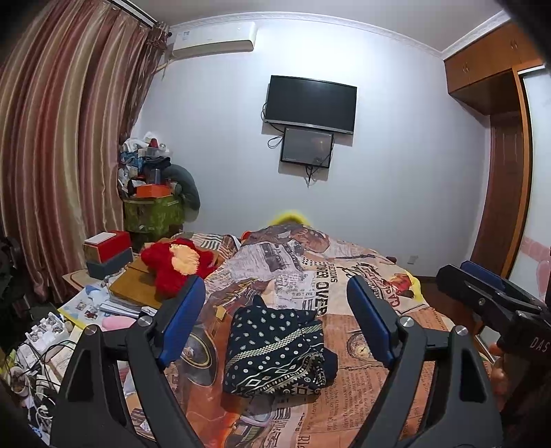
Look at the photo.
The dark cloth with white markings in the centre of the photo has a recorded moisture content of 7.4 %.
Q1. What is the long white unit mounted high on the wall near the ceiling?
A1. It is an air conditioner.

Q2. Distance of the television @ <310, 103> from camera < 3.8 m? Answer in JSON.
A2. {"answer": true}

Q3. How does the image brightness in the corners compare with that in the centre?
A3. The corners of the image are darker than the centre.

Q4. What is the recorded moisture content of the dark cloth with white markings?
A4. The recorded moisture content of the cloth is 7.4 %.

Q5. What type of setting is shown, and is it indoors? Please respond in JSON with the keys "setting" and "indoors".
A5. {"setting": "room in a home", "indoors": true}

